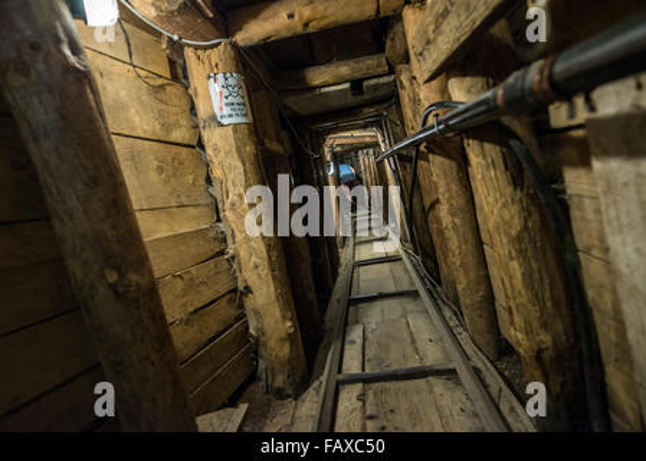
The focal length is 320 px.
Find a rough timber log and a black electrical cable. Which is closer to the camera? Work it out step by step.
Rough timber log: at (521, 242), depth ~ 113.7 cm
Black electrical cable: at (573, 284), depth ~ 98.0 cm
Compare the depths: 98.0 < 113.7
Closer: black electrical cable
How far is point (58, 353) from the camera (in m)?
1.000
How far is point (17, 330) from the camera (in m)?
0.939
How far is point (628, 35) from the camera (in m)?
0.623
